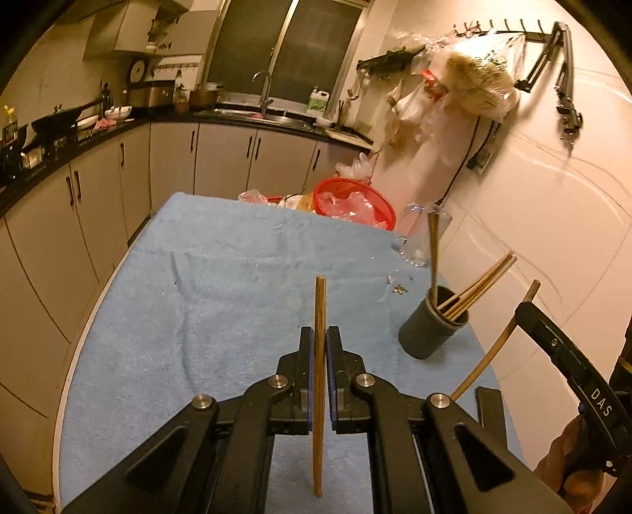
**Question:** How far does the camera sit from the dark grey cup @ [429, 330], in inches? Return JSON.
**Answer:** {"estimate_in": 12.8}

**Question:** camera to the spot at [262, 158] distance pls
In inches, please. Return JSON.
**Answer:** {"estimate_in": 53.6}

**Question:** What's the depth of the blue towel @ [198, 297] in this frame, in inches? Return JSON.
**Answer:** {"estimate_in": 12.8}

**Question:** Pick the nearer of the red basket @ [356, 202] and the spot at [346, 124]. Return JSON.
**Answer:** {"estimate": "red basket @ [356, 202]"}

